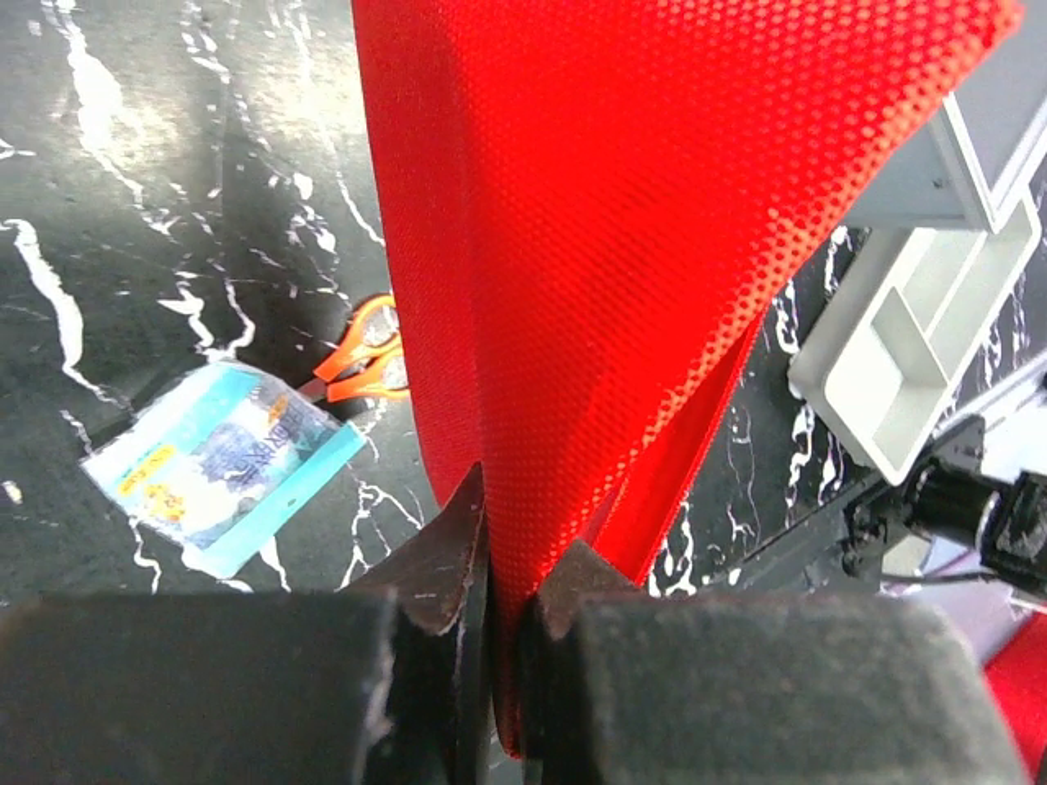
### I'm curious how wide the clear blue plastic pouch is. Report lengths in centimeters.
Around 7.0 centimetres.

